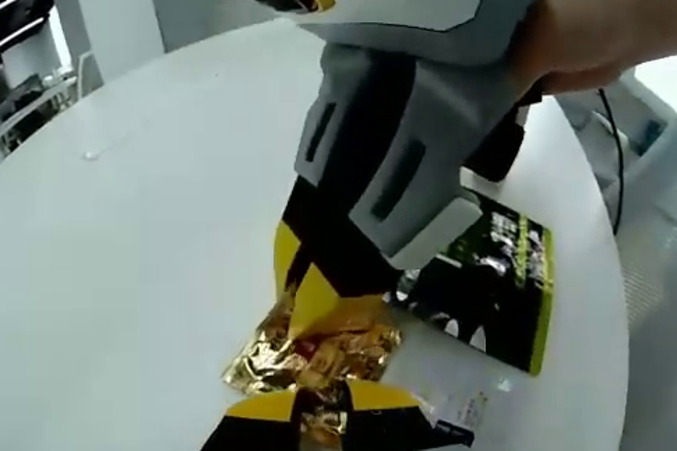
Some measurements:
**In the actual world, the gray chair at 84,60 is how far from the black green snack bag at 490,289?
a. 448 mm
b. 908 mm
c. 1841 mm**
c

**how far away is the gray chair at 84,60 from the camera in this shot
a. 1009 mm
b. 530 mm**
a

